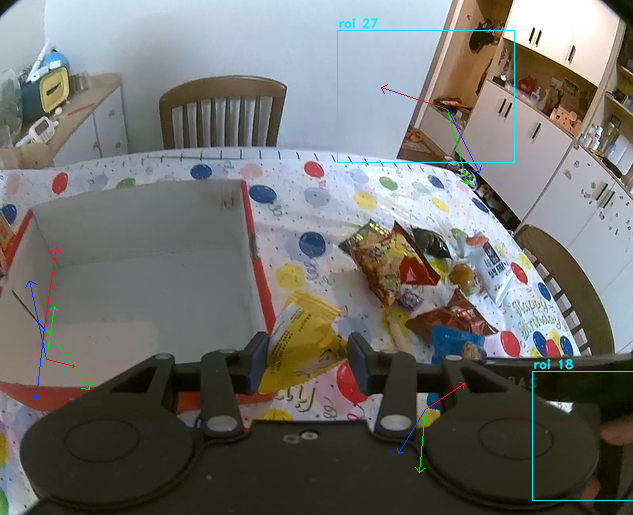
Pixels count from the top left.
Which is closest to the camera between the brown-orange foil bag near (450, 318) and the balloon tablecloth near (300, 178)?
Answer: brown-orange foil bag
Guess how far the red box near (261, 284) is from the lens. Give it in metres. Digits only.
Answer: 0.229
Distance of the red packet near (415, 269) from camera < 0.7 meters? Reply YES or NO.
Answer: YES
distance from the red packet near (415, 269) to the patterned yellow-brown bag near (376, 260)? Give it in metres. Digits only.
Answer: 0.054
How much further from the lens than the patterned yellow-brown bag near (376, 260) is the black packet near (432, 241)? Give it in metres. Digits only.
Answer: 0.086
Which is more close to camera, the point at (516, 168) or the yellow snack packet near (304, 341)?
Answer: yellow snack packet near (304, 341)
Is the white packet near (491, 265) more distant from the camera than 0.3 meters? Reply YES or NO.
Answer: YES
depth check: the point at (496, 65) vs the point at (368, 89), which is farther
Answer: point at (496, 65)
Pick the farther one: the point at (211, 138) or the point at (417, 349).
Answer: point at (211, 138)
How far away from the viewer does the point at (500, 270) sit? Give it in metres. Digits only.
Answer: 0.406
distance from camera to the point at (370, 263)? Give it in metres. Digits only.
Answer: 0.350
